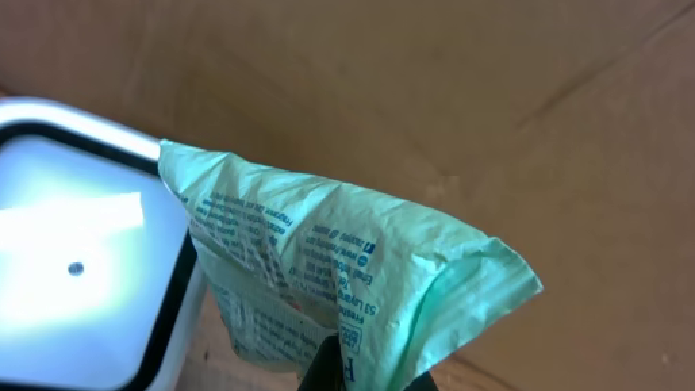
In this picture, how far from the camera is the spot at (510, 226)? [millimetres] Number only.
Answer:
213
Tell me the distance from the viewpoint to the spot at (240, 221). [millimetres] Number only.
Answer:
107
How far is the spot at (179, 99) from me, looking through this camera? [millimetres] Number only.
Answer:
217
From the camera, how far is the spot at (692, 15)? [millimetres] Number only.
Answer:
129
